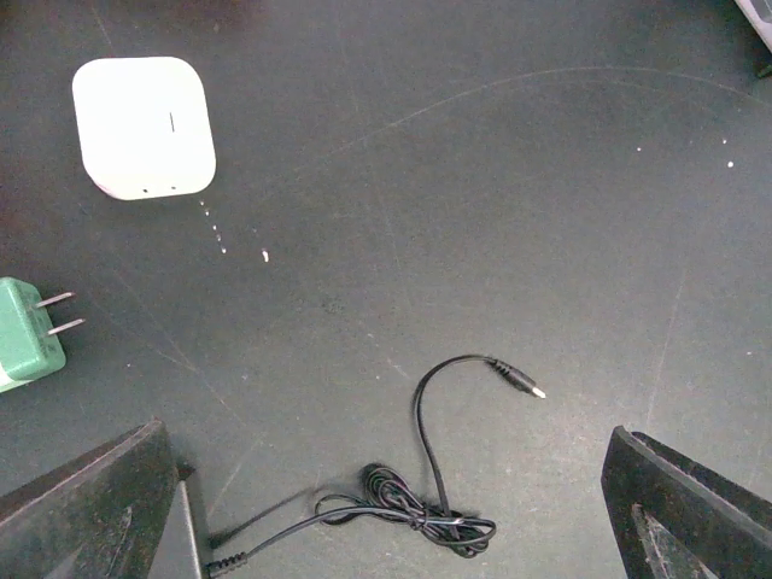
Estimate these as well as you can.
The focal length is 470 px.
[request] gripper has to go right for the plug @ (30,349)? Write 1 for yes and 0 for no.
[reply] 0
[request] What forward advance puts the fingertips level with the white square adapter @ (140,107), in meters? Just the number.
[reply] 0.166
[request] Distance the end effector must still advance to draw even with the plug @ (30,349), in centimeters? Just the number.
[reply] 8.4
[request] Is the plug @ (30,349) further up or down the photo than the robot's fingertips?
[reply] up
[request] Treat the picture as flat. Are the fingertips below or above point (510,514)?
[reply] above
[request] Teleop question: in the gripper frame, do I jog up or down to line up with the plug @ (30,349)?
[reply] down
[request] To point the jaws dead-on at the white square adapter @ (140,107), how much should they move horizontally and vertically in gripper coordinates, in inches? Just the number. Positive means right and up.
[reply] -4.7, 2.1
